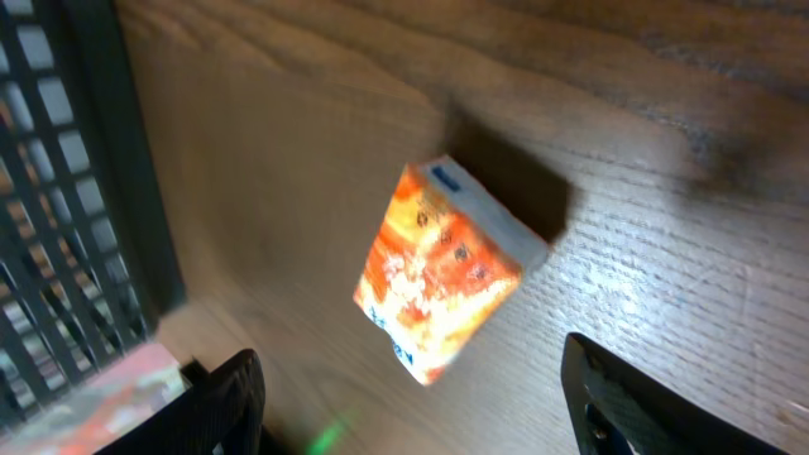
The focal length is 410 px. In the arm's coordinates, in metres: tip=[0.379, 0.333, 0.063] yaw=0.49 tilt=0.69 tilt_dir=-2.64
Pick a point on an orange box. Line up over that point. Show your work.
Orange box: pixel (453, 254)
Going straight down, the gripper lands at: (481, 303)
Error right in the picture ≈ -0.012 m
Error up in the picture ≈ 0.012 m
Picture right, in the arm's axes = (cos(yaw), sin(yaw)) = (cos(0.49), sin(0.49)) = (0.882, 0.471)
Picture up, in the arm's axes = (-sin(yaw), cos(yaw)) = (-0.471, 0.882)
Move = error right × picture right + error up × picture up = -0.012 × (0.882, 0.471) + 0.012 × (-0.471, 0.882) = (-0.016, 0.005) m
Target = tip + move = (0.379, 0.333) + (-0.016, 0.005) = (0.363, 0.338) m
Distance to move = √((-0.016)² + 0.005²) = 0.017 m
Lined up to begin with (within 0.02 m)? 0.017 < 0.02, so yes
